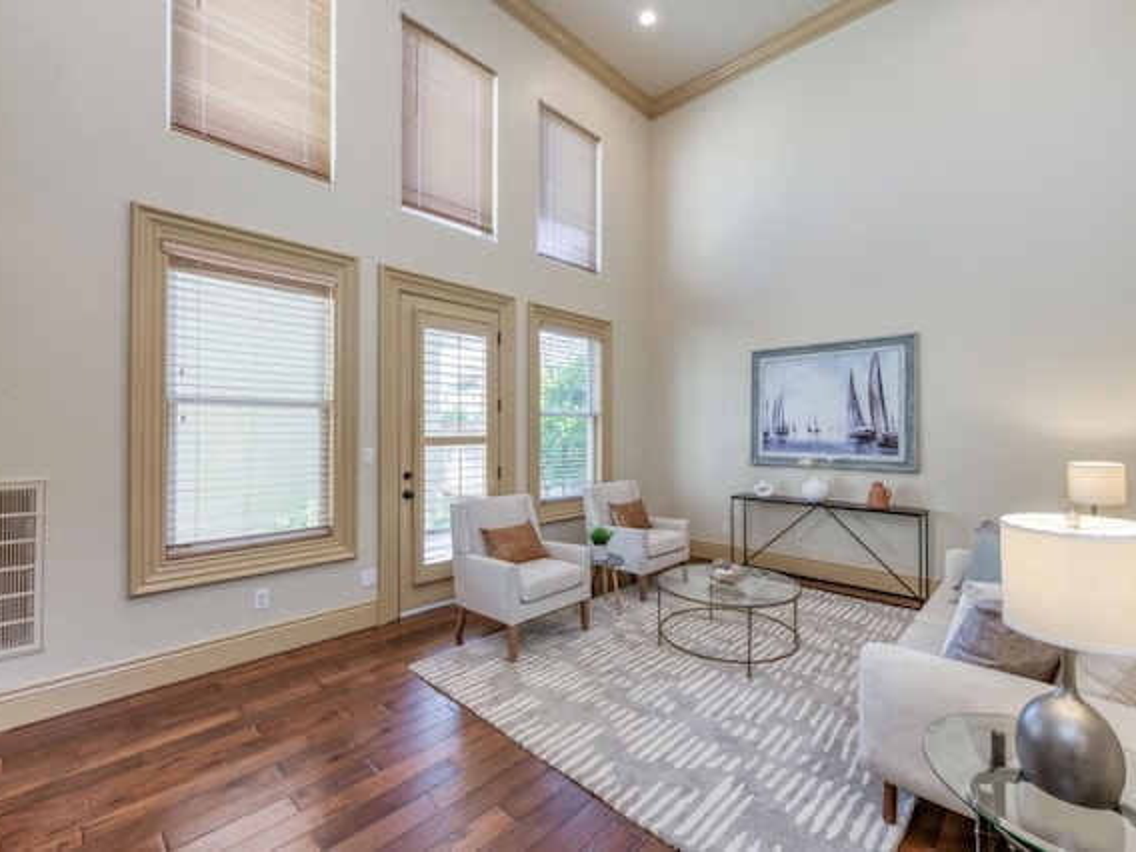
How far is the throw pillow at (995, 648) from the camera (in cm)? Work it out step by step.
Opposite edges: (952, 634), (1059, 661)
True span: about 34.4 cm
Apparent span = sqrt((1059 - 952)^2 + (661 - 634)^2) = 110 px
Focal length: about 540 px
Depth = focal length * true span / apparent span = 540 * 34.4 / 110 = 168.9 cm
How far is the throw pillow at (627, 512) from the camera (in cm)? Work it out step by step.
Opposite edges: (610, 514), (649, 514)
True span: about 32.1 cm
Apparent span = 649 - 610 = 39 px
Depth = focal length * true span / apparent span = 540 * 32.1 / 39 = 444.5 cm
